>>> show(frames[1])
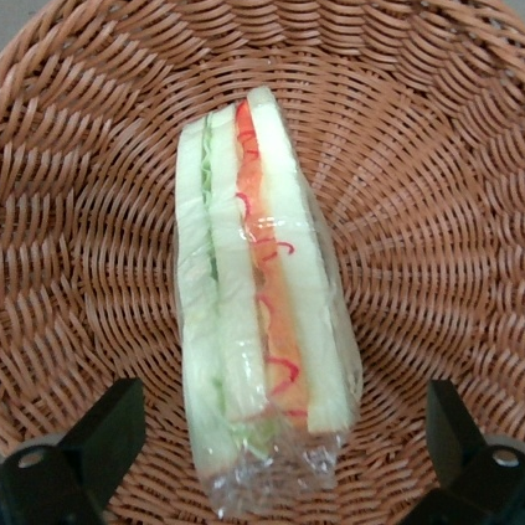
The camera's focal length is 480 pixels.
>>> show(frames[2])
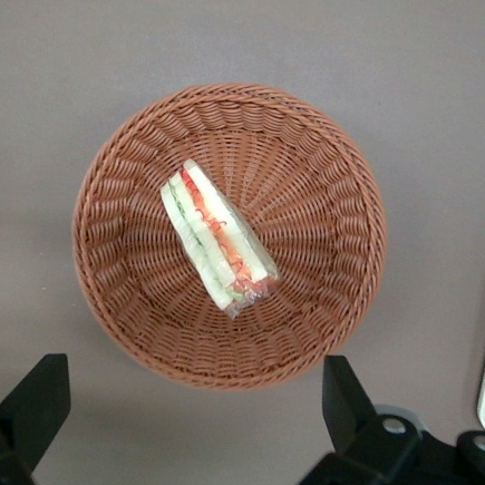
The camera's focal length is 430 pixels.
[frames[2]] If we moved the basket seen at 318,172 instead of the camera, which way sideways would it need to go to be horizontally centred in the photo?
Left
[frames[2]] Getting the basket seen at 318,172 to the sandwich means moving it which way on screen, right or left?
Left
